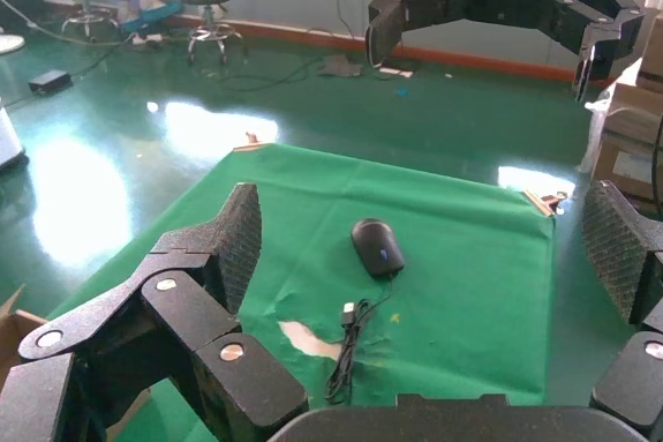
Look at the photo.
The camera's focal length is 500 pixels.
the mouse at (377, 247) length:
0.093 meters
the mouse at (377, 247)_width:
0.059 meters
